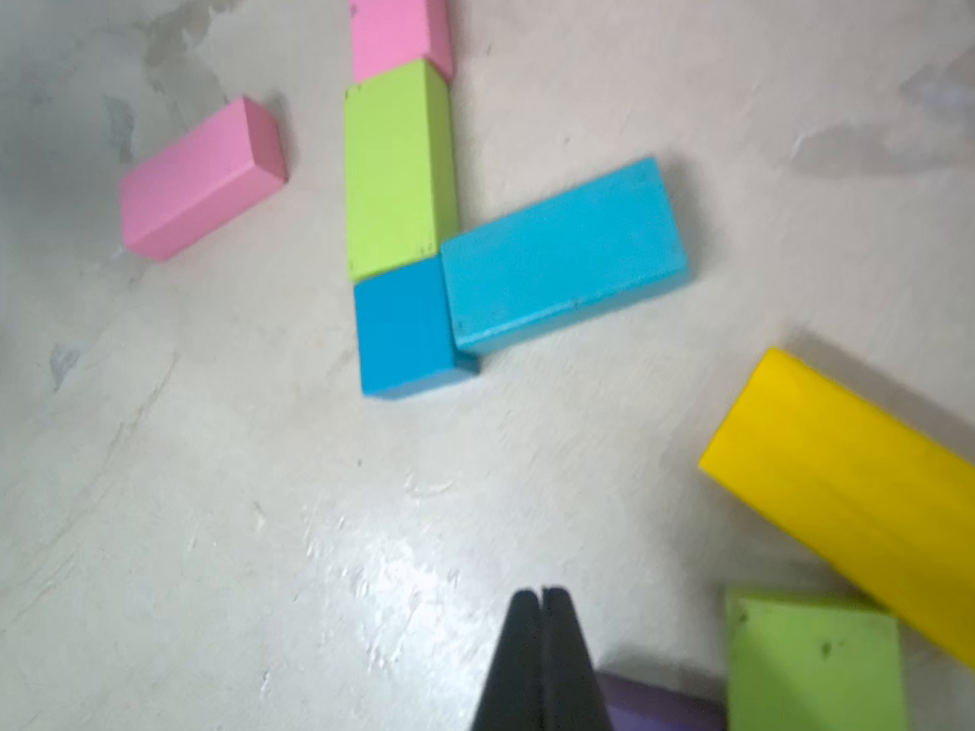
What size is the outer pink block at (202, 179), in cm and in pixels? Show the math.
Actual span ≈ 6.4 cm
Edges: (123, 231), (278, 130)
Apparent span = √((278 - 123)² + (231 - 130)²) = 185 px
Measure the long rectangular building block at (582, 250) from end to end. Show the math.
Actual span ≈ 6.0 cm
Edges: (448, 297), (674, 218)
Apparent span = √((674 - 448)² + (297 - 218)²) = 239 px
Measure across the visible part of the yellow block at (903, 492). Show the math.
Actual span ≈ 2.9 cm
Edges: (849, 578), (935, 442)
Apparent span = √((935 - 849)² + (578 - 442)²) = 161 px
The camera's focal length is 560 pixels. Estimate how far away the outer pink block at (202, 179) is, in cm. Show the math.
Distance from the camera = focal length · actual span / apparent span = 560 · 6.4 / 185 = 19.4 cm
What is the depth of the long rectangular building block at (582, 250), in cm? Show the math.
Distance from the camera = focal length · actual span / apparent span = 560 · 6.0 / 239 = 14.1 cm
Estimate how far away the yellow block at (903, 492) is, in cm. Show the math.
Distance from the camera = focal length · actual span / apparent span = 560 · 2.9 / 161 = 10.1 cm
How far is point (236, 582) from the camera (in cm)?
16.9
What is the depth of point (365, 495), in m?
0.161
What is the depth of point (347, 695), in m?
0.150
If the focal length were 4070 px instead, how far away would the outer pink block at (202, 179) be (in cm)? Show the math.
Distance from the camera = focal length · actual span / apparent span = 4070 · 6.4 / 185 = 140.8 cm
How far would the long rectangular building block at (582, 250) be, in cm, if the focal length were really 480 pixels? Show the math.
Distance from the camera = focal length · actual span / apparent span = 480 · 6.0 / 239 = 12.1 cm
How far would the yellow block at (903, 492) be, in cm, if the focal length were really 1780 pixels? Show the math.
Distance from the camera = focal length · actual span / apparent span = 1780 · 2.9 / 161 = 32.1 cm
